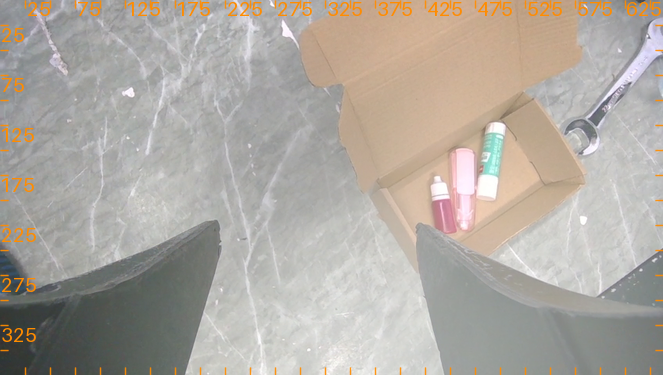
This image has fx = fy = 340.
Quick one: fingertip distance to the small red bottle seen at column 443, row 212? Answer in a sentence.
From the fingertips, the distance to the small red bottle seen at column 443, row 212 comes to 218 millimetres.

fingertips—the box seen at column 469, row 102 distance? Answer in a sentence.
The gap from the gripper tips to the box seen at column 469, row 102 is around 228 millimetres.

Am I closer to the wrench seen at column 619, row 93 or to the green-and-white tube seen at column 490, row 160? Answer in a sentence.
Looking at the wrench seen at column 619, row 93 and the green-and-white tube seen at column 490, row 160, the one closer to the robot's fingers is the green-and-white tube.

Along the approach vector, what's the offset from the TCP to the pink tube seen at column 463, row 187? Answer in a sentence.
The approach depth from the fingertips to the pink tube seen at column 463, row 187 is about 138 millimetres.

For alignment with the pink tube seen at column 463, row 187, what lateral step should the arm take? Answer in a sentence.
With respect to the gripper tips, the lateral displacement of the pink tube seen at column 463, row 187 is 139 millimetres to the right.

